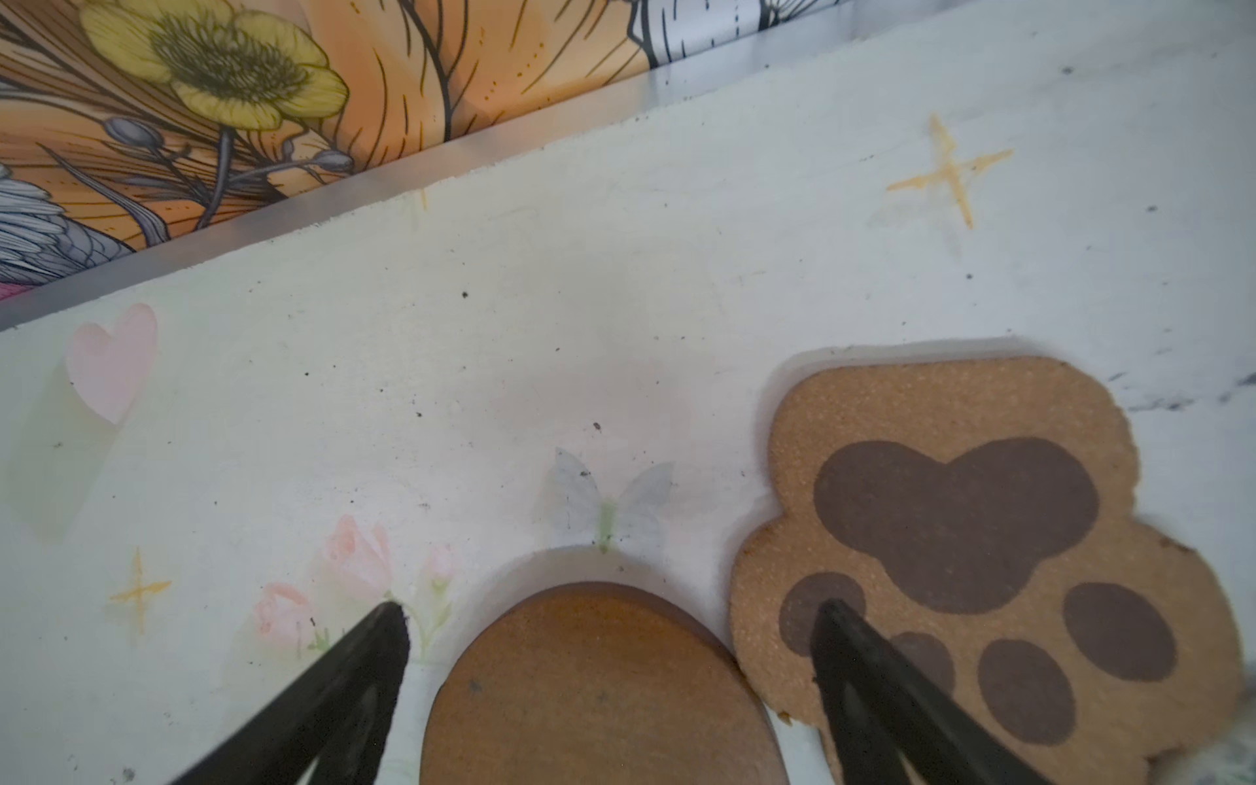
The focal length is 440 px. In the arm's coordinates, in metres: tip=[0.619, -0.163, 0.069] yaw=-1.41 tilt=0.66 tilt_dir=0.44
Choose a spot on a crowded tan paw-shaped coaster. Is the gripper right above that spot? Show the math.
Crowded tan paw-shaped coaster: at (957, 475)
Spot straight below the gripper: (638, 576)
Error right in the image ≈ 0.092 m
Error up in the image ≈ 0.030 m
Image right, in the arm's axes = (cos(yaw), sin(yaw)) = (cos(-1.41), sin(-1.41)) = (0.160, -0.987)
Image up, in the arm's axes = (-sin(yaw), cos(yaw)) = (0.987, 0.160)
Move = error right × image right + error up × image up = 0.092 × (0.160, -0.987) + 0.030 × (0.987, 0.160) = (0.044, -0.086) m
Target = tip + move = (0.619, -0.163) + (0.044, -0.086) = (0.663, -0.249) m
Distance to move = √(0.044² + (-0.086)²) = 0.097 m
Lined up (within 0.02 m)? 0.097 ≥ 0.02, so no
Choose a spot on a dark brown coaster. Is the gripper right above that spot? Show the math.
Dark brown coaster: at (595, 691)
Spot straight below the gripper: (638, 576)
Error right in the image ≈ -0.012 m
Error up in the image ≈ -0.028 m
Image right, in the arm's axes = (cos(yaw), sin(yaw)) = (cos(-1.41), sin(-1.41)) = (0.160, -0.987)
Image up, in the arm's axes = (-sin(yaw), cos(yaw)) = (0.987, 0.160)
Move = error right × image right + error up × image up = -0.012 × (0.160, -0.987) + (-0.028) × (0.987, 0.160) = (-0.030, 0.007) m
Target = tip + move = (0.619, -0.163) + (-0.030, 0.007) = (0.589, -0.156) m
Distance to move = √((-0.030)² + 0.007²) = 0.031 m
Lined up (within 0.02 m)? 0.031 ≥ 0.02, so no
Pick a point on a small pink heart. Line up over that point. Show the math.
Small pink heart: at (106, 364)
Spot straight below the gripper: (638, 576)
Error right in the image ≈ -0.236 m
Error up in the image ≈ 0.074 m
Image right, in the arm's axes = (cos(yaw), sin(yaw)) = (cos(-1.41), sin(-1.41)) = (0.160, -0.987)
Image up, in the arm's axes = (-sin(yaw), cos(yaw)) = (0.987, 0.160)
Move = error right × image right + error up × image up = -0.236 × (0.160, -0.987) + 0.074 × (0.987, 0.160) = (0.035, 0.245) m
Target = tip + move = (0.619, -0.163) + (0.035, 0.245) = (0.654, 0.082) m
Distance to move = √(0.035² + 0.245²) = 0.247 m
Lined up before moving (within 0.02 m)? 0.247 ≥ 0.02, so no
